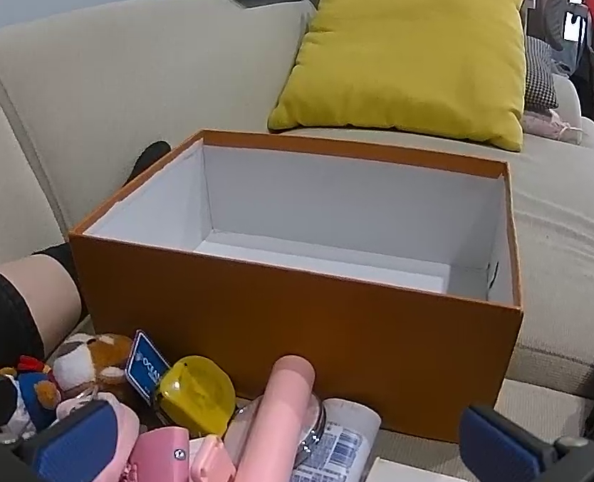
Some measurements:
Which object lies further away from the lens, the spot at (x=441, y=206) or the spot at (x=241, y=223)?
spot at (x=241, y=223)
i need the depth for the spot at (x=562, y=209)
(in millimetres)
619
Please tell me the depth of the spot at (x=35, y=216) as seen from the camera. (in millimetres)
499
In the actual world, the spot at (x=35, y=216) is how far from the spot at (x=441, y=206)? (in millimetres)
396
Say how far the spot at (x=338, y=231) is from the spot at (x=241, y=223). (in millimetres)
101
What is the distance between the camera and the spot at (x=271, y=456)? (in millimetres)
252
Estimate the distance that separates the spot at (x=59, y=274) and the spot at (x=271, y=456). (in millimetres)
279
